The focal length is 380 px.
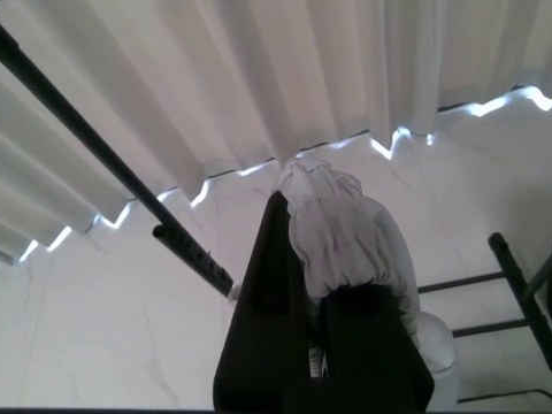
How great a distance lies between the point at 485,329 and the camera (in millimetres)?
1046

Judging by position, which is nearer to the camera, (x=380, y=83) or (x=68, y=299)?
(x=380, y=83)

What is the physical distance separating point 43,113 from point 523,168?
5.348 feet

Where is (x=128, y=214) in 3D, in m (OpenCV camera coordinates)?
(-0.655, 0.034, 1.630)

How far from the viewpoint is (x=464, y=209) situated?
49.23 inches

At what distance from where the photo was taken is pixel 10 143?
120.7cm

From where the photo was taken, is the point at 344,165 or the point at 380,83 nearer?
the point at 380,83

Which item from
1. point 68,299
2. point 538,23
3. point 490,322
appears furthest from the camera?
point 68,299

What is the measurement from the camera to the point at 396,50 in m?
1.159

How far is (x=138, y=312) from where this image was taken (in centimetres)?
136.3

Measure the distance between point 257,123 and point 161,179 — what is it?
489 mm

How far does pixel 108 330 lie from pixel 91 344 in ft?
0.261

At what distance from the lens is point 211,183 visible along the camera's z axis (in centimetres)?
159.9

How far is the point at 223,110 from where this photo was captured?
1.309m

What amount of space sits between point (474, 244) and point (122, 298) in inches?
49.71

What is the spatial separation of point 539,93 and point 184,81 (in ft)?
4.240

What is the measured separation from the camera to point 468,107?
144.4 cm

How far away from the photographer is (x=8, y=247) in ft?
5.282

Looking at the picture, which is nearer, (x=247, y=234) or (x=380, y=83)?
(x=380, y=83)

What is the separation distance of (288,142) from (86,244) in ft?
3.224

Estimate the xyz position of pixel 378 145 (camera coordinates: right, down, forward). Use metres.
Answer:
(0.406, -0.242, 1.478)

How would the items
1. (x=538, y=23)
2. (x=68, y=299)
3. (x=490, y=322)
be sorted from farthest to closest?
(x=68, y=299) → (x=538, y=23) → (x=490, y=322)

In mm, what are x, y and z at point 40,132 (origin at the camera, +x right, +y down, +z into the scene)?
(-818, -258, 1264)
